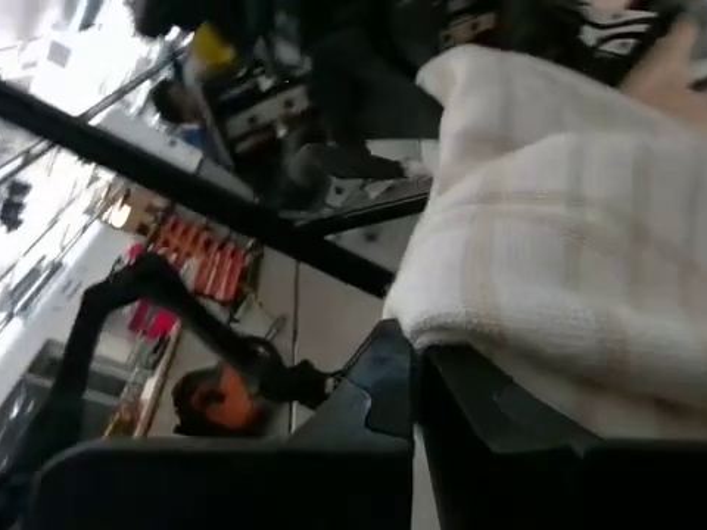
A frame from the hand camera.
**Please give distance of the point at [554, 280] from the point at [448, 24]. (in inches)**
8.8 inches

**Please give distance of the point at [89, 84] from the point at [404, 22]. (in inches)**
170.7 inches

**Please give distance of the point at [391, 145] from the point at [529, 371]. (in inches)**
6.9 inches

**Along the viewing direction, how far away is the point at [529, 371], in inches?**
3.7 inches

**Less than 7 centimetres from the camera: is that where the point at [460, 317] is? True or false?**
false

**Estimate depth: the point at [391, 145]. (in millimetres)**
247 millimetres

